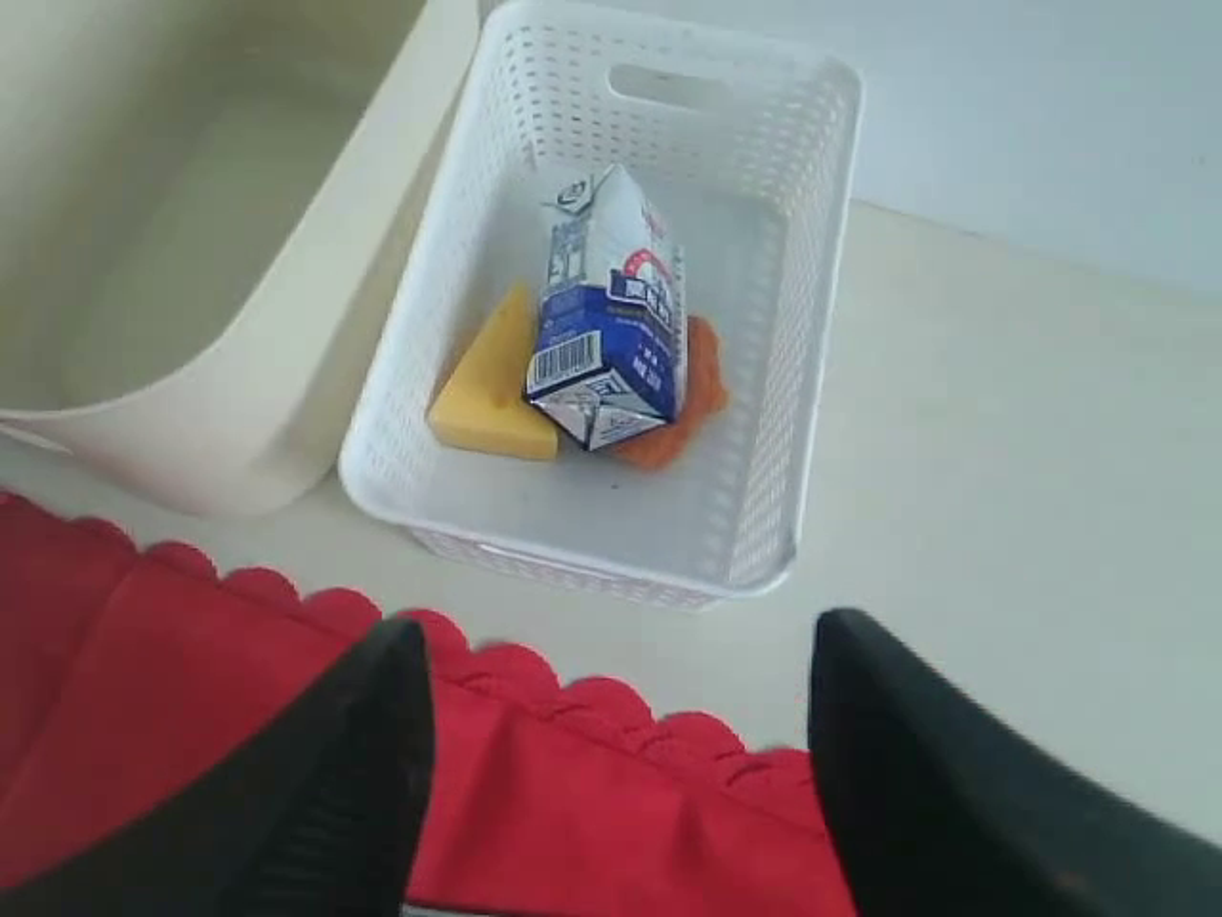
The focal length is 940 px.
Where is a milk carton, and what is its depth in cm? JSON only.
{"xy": [608, 316], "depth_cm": 34.3}
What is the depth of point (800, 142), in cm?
39.7
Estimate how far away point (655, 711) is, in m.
0.359
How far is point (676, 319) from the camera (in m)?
0.374
